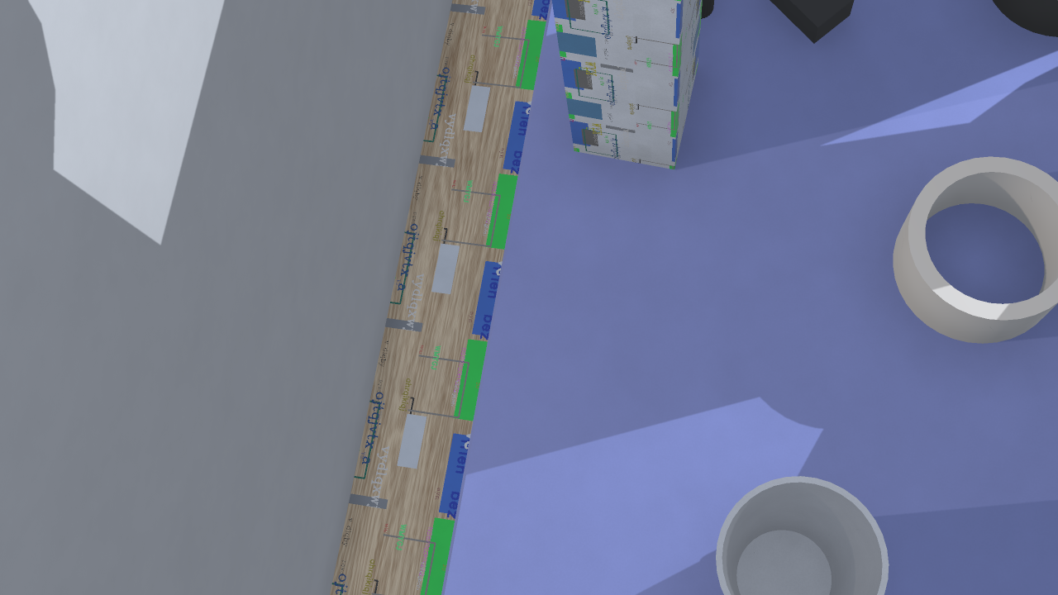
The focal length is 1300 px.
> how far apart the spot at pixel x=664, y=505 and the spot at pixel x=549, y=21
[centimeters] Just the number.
31
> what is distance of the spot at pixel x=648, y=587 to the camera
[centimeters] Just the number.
72
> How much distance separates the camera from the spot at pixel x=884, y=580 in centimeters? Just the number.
62
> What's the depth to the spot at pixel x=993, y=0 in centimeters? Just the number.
80
